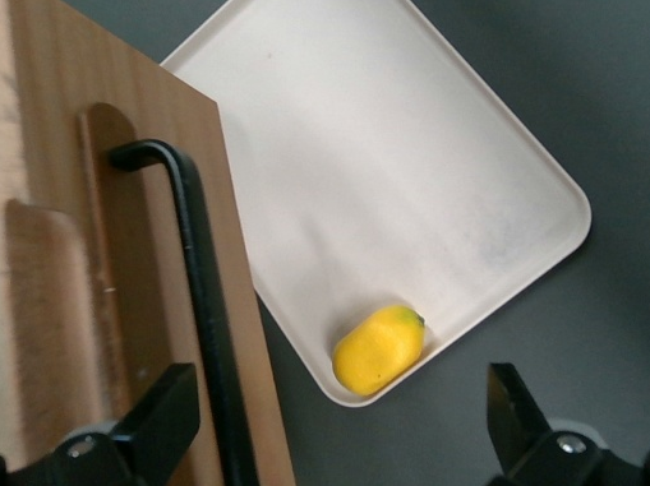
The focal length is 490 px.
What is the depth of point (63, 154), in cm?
17.5
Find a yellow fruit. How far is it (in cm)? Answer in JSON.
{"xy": [383, 346], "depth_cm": 37.8}
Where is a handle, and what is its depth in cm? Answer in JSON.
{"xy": [130, 157], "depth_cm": 19.5}
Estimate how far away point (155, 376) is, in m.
0.178
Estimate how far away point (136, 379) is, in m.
0.167
